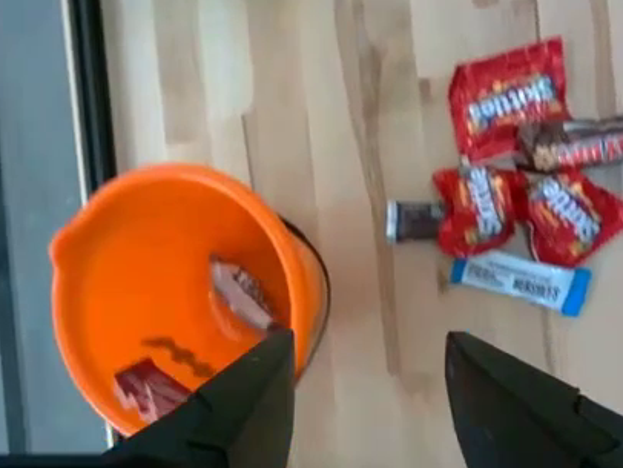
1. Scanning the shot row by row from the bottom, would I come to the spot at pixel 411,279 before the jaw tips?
no
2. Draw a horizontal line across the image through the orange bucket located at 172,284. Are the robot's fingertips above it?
no
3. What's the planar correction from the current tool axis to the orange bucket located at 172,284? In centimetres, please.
13.0 centimetres left, 8.9 centimetres down
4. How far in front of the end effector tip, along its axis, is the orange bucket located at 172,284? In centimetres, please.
25.9 centimetres
